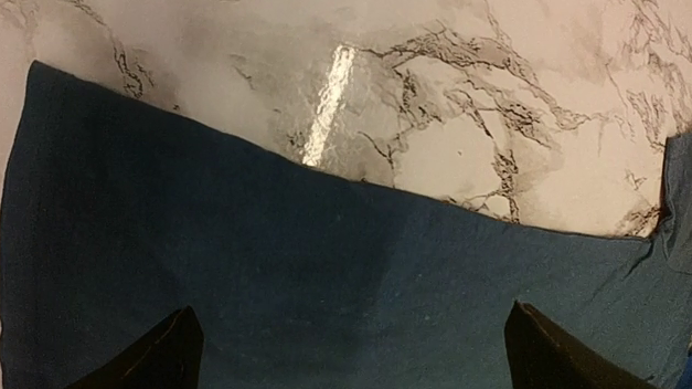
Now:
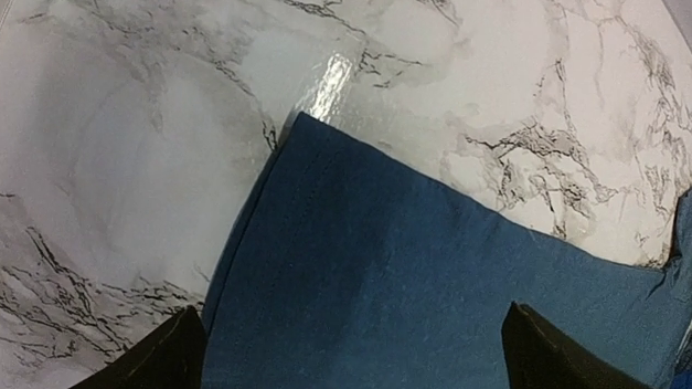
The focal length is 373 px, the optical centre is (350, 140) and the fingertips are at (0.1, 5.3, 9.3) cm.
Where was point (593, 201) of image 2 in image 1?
[552, 127]
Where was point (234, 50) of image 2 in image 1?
out of view
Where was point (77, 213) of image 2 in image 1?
out of view
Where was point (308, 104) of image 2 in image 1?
[153, 25]
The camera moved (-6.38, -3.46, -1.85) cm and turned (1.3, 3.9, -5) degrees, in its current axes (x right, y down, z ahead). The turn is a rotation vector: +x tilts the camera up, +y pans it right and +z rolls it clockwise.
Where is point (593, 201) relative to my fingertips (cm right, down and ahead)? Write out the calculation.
In image 1: (552, 127)
Lens distortion: too large to triangulate
Depth: about 21.1 cm
Right of the camera: about 16.3 cm
Down from the camera: about 4.1 cm
Offset = (right, down, depth) - fingertips = (16.3, 4.1, 21.1) - (0.1, 5.3, 9.3) = (16.2, -1.2, 11.8) cm
Between the fingers? no
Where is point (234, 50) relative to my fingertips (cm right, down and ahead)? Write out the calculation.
In image 1: out of view, so can't triangulate
Depth: about 12.8 cm
Right of the camera: about -4.2 cm
Down from the camera: about -3.2 cm
Offset = (right, down, depth) - fingertips = (-4.2, -3.2, 12.8) - (0.1, 5.3, 9.3) = (-4.3, -8.5, 3.5) cm
Between the fingers? no
